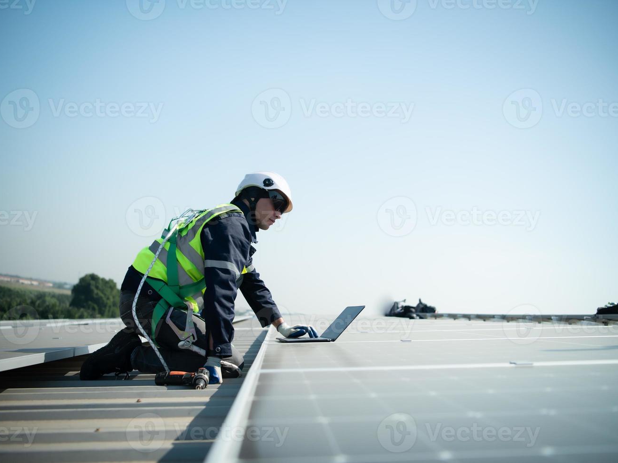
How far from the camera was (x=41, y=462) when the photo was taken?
2.02 m

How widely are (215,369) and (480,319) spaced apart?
12.0 metres

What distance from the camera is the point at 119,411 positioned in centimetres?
263

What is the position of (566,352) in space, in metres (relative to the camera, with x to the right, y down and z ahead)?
(1.94, 0.92, 3.61)

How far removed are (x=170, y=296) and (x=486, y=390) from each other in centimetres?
253

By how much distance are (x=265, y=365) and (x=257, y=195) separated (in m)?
1.75

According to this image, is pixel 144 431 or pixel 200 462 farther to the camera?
pixel 144 431

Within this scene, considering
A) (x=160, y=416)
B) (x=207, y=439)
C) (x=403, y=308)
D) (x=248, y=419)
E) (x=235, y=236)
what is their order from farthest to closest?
(x=403, y=308), (x=235, y=236), (x=160, y=416), (x=207, y=439), (x=248, y=419)

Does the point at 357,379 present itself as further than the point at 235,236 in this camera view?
No

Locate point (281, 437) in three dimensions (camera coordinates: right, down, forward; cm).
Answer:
(-9, 66, 152)

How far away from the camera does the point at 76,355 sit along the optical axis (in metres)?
4.18

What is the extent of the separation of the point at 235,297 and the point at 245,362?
3.67 feet

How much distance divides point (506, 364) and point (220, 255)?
2064 mm

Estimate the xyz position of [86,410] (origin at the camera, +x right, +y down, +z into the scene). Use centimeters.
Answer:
(-123, 100, 263)

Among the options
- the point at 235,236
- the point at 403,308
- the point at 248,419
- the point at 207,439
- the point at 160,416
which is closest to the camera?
the point at 248,419

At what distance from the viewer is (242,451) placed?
1.40 metres

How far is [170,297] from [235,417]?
90.0 inches

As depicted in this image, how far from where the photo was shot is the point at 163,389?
3187mm

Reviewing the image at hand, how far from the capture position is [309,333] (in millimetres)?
5484

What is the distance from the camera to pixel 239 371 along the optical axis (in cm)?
363

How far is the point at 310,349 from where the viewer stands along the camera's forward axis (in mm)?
4383

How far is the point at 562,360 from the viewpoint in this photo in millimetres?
3089

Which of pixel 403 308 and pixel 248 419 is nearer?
pixel 248 419
